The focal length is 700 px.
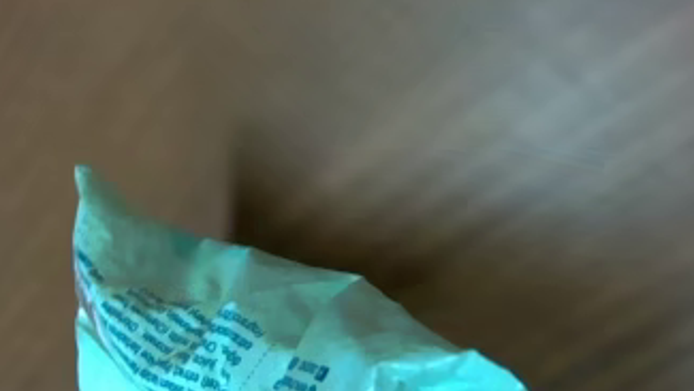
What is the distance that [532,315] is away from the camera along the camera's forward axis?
0.160 meters

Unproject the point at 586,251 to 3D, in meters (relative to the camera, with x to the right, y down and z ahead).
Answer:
(0.053, 0.012, 0.154)

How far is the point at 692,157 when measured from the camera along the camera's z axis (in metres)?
0.144

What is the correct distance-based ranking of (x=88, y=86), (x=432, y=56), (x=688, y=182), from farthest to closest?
(x=88, y=86) → (x=432, y=56) → (x=688, y=182)

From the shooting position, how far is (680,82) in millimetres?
144

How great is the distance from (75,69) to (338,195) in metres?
0.098

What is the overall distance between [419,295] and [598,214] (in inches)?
1.82

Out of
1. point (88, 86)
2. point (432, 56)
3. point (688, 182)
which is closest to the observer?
point (688, 182)

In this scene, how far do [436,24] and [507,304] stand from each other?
0.067 m

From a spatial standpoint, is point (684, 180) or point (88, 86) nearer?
point (684, 180)

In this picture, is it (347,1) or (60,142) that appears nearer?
(347,1)

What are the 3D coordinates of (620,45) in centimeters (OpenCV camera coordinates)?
(5.7, -3.1, 14.9)

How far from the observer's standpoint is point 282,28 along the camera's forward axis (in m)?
0.183

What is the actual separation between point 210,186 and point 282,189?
0.079ft

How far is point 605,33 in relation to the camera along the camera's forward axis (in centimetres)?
15.0

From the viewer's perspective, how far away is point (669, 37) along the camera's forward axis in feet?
0.476

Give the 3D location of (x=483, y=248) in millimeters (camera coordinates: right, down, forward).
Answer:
(32, 13, 164)

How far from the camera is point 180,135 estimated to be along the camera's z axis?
7.90 inches

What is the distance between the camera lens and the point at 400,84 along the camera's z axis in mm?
170

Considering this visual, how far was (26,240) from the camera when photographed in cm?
23.2

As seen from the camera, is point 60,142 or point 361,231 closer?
point 361,231

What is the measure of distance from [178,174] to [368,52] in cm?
6.8
